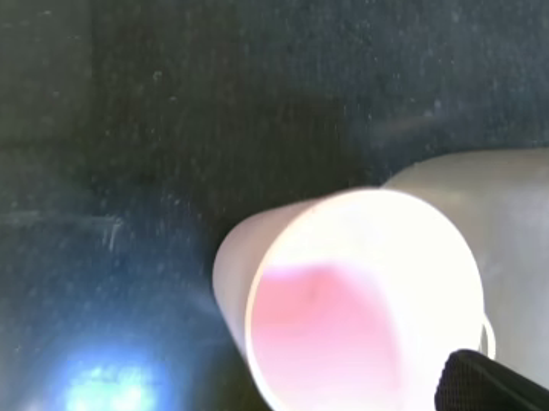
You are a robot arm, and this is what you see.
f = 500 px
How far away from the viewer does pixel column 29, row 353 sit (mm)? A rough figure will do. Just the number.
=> 183
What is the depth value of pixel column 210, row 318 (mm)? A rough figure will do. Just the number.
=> 216
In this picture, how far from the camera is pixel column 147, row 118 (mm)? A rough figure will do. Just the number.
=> 204
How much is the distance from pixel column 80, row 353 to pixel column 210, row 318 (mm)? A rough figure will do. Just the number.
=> 58
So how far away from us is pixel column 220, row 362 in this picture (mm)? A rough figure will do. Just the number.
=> 218
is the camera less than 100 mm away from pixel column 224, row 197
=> no
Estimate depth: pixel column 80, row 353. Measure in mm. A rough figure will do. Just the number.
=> 192
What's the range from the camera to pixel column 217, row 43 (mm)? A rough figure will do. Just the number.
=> 217
